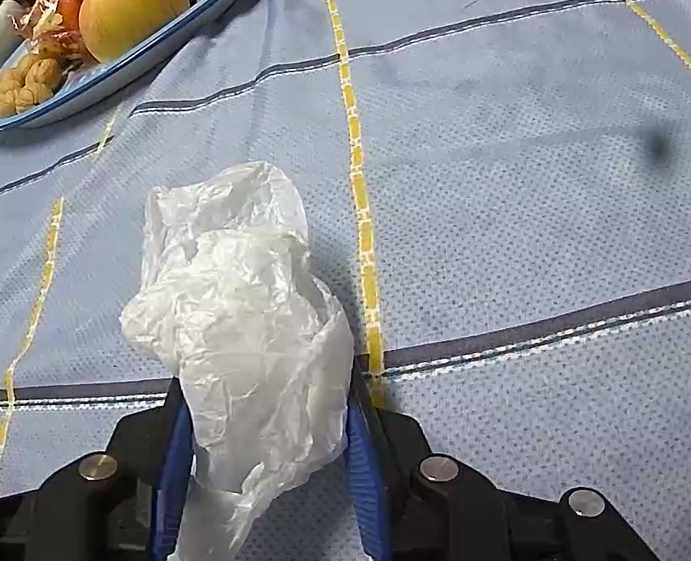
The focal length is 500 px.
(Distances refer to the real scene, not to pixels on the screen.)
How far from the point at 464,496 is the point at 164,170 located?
203 mm

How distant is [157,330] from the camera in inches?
4.34

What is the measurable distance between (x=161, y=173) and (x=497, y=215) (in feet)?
0.512

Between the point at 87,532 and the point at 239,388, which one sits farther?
the point at 239,388

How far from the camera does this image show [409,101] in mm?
200

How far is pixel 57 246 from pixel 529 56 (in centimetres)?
24.3

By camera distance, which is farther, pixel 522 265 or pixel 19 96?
pixel 19 96

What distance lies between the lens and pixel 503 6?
0.721ft

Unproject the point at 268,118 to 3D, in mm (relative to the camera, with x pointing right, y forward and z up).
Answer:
(-35, 224, 76)

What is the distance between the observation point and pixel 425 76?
206mm

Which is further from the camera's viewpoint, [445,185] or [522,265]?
[445,185]

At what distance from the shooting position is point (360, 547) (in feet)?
0.386

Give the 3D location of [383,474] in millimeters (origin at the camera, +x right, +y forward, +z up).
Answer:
(8, 84, -34)

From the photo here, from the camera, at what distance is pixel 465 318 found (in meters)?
0.144

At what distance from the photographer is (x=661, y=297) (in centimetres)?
12.7

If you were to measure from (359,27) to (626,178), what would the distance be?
6.47 inches

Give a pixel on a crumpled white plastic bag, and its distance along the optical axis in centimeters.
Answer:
[241,321], 10.5 centimeters

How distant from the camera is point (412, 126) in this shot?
0.192 meters
